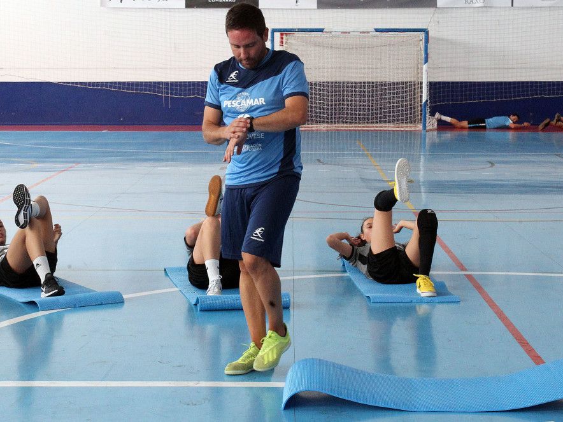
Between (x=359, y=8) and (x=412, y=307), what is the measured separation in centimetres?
1659

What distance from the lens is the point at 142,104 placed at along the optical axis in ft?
68.6

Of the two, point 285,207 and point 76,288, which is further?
point 76,288

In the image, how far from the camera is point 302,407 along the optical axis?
3.29 m

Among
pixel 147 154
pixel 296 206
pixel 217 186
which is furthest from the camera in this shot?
pixel 147 154

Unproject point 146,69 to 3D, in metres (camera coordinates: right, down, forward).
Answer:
(-3.75, -3.94, 20.61)

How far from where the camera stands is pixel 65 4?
798 inches

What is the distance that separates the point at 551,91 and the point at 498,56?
1762 mm

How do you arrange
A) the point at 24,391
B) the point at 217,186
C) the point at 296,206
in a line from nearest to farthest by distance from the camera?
the point at 24,391, the point at 217,186, the point at 296,206

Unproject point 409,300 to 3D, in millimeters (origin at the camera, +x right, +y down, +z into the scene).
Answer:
(846, 595, 4900)

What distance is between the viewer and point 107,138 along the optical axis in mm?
17394

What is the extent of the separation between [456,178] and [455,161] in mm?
2071

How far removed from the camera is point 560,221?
24.9 feet

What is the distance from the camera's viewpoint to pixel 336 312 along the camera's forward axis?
470 centimetres

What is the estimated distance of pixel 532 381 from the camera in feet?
11.0

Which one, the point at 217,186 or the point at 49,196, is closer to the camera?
the point at 217,186

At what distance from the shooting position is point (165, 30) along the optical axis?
20.4 m

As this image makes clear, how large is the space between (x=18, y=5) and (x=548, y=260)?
1816 cm

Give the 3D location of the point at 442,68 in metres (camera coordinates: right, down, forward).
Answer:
(4.44, -3.94, 20.40)

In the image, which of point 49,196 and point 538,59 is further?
point 538,59

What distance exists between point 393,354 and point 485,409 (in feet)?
2.61

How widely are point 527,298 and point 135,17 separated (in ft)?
57.1

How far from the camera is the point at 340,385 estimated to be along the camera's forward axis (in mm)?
3327
